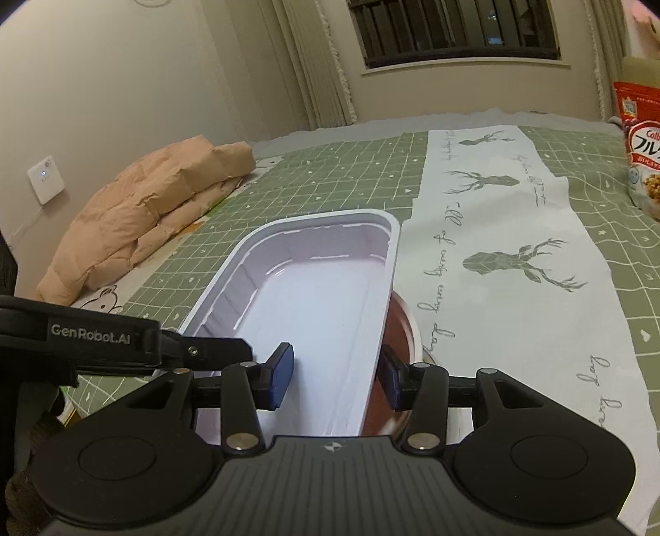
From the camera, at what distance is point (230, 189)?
2.966 ft

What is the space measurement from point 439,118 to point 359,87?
47.81 inches

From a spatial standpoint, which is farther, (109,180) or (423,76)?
(423,76)

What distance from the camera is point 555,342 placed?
24.2 cm

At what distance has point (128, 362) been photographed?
0.098 metres

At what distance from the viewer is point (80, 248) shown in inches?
24.44

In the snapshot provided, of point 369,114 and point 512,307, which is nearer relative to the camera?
point 512,307

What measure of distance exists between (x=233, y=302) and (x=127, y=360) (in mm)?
88

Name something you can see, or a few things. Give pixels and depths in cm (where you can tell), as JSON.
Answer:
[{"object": "red cereal bag", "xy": [639, 140]}, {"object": "folded peach quilt", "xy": [144, 215], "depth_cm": 68.5}, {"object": "white deer-print cloth", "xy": [516, 256], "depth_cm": 35.2}]

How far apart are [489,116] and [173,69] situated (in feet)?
4.887

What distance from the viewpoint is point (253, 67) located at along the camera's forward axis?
65.05 inches

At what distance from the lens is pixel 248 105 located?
1.670 meters

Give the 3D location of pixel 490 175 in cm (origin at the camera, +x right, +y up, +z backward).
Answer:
(32.2, 21.0, -55.0)

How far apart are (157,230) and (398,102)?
188.1cm

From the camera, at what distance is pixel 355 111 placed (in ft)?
6.769

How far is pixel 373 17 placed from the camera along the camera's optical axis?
5.234ft

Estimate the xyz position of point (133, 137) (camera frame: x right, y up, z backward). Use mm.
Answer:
(-889, 620, -1044)

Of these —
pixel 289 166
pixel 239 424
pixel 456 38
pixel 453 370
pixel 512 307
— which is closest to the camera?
pixel 239 424
